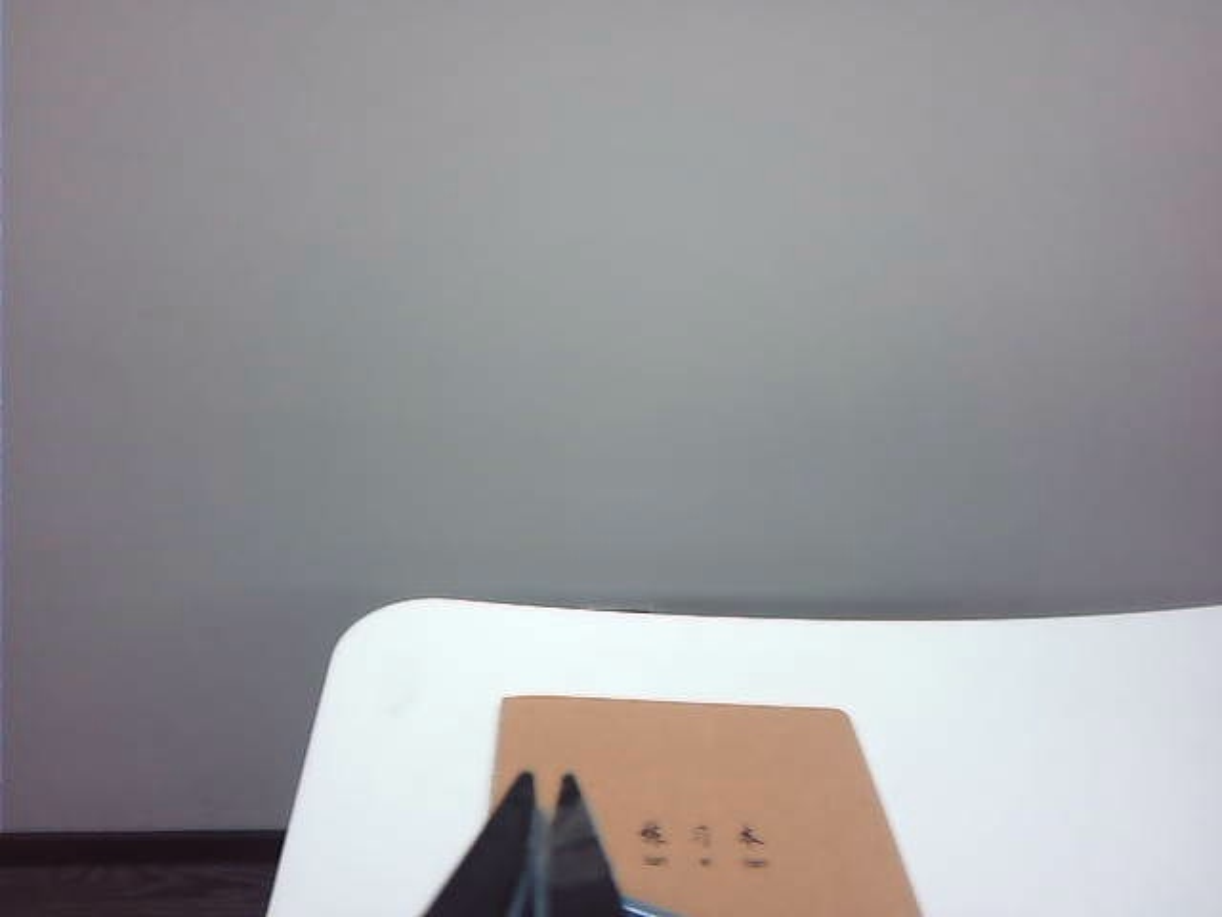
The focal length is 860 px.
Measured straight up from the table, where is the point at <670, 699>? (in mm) The point at <670, 699> is 0 millimeters above the table.
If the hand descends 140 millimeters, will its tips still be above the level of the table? yes
